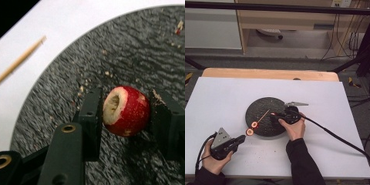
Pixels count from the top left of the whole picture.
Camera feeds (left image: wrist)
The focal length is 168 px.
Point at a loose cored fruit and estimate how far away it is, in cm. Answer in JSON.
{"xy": [126, 111], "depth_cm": 8.9}
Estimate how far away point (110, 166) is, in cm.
11.4
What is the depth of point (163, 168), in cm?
9.9
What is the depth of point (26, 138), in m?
0.15
